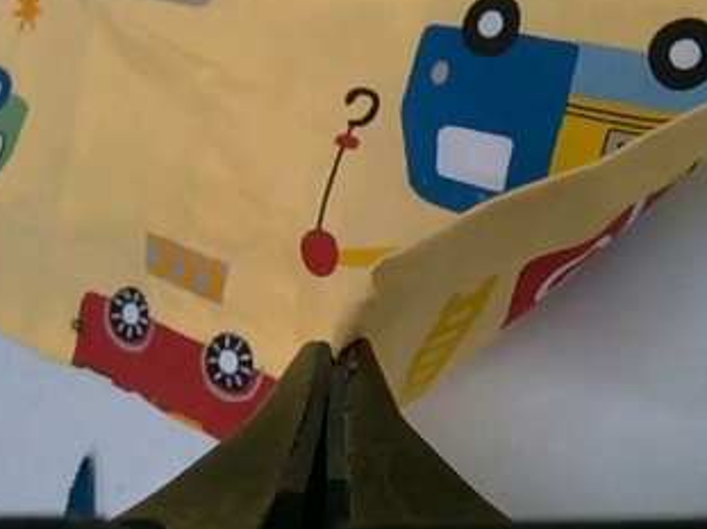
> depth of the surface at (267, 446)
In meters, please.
roughly 0.098 m
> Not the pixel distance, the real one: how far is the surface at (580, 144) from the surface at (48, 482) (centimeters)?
roughly 22.5 cm
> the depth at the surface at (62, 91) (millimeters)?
roughly 338 mm
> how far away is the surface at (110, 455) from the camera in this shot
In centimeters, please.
roughly 31.2 cm
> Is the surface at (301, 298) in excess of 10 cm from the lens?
yep
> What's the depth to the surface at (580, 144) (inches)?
roughly 8.9 in
